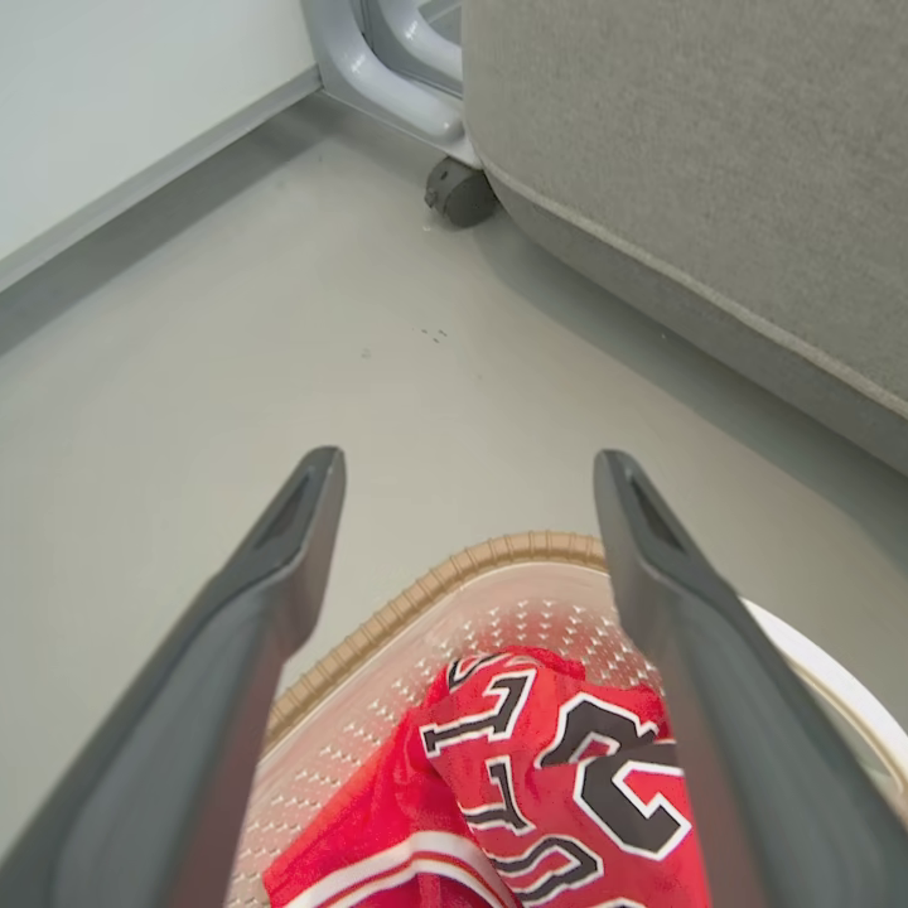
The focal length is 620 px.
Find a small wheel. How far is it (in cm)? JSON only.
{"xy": [458, 193], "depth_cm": 51.3}
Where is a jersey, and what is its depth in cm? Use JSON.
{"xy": [551, 783], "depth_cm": 21.8}
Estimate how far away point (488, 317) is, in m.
0.485
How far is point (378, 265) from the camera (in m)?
0.520
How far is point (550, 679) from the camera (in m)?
0.243
